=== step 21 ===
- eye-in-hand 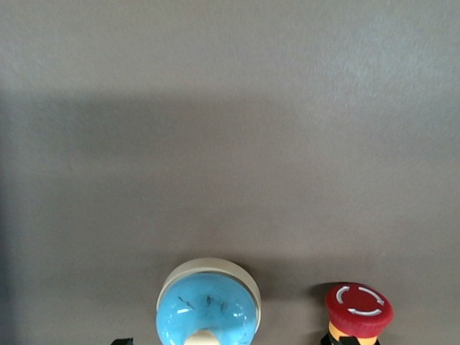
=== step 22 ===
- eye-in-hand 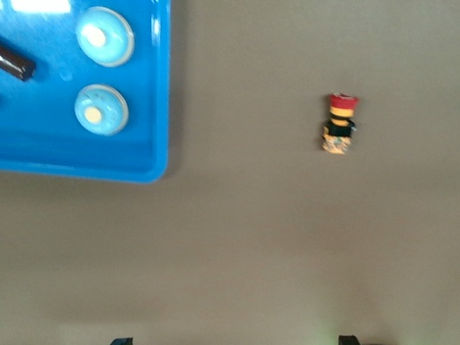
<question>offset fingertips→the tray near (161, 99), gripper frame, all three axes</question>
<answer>Left: 112 millimetres, then up: 178 millimetres, then forward: 307 millimetres</answer>
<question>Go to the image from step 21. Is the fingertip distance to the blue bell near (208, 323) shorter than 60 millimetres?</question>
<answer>Yes</answer>
